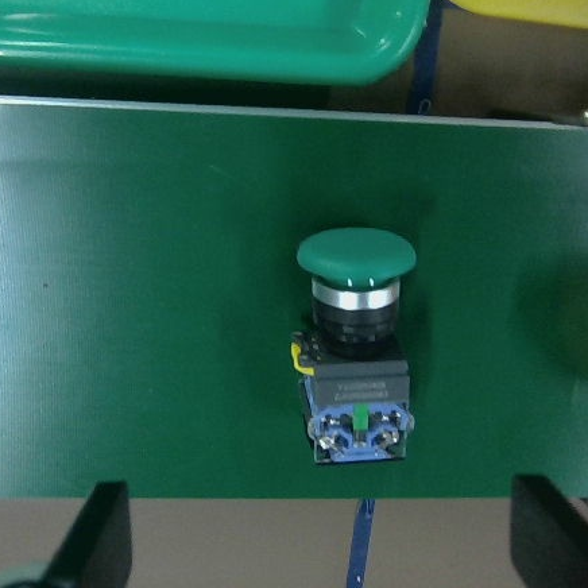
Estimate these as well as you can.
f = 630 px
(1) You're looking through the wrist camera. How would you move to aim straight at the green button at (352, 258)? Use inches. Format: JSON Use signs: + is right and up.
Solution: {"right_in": 0.6, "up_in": 2.1}
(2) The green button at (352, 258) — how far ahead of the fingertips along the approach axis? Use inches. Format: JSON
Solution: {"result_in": 2.1}
